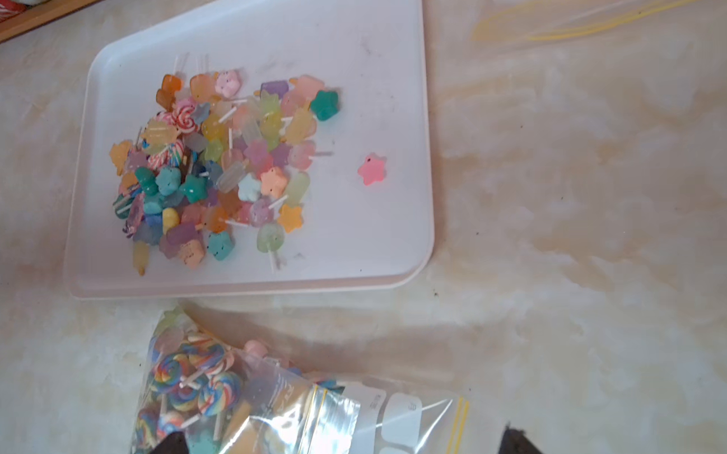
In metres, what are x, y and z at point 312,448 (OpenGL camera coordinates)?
(-0.030, -0.120, -0.213)

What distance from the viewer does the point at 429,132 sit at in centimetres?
28.1

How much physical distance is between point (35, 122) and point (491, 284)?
1.895ft

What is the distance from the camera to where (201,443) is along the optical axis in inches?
9.53

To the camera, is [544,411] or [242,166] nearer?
[544,411]

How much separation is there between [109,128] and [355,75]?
11.70 inches

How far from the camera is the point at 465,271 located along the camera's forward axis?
0.848ft

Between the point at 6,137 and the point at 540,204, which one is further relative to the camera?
the point at 6,137

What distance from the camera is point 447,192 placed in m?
0.27

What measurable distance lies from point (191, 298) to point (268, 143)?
0.484 ft

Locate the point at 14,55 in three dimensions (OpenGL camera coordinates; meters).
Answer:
(-0.503, 0.230, -0.516)

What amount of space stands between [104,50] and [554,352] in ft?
1.73

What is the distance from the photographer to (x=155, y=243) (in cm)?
35.0

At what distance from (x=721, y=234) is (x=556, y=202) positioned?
8.2cm

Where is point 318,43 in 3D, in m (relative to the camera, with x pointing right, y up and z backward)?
(-0.040, 0.151, -0.336)

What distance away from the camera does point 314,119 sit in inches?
12.58

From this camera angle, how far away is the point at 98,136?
0.42 m

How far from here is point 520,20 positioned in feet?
0.93

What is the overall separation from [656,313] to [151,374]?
0.34 m

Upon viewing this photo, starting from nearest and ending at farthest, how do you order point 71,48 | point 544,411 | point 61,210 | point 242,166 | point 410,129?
point 544,411 < point 410,129 < point 242,166 < point 61,210 < point 71,48

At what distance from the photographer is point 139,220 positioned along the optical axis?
348mm

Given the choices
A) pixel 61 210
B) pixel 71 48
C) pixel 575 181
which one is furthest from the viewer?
pixel 71 48
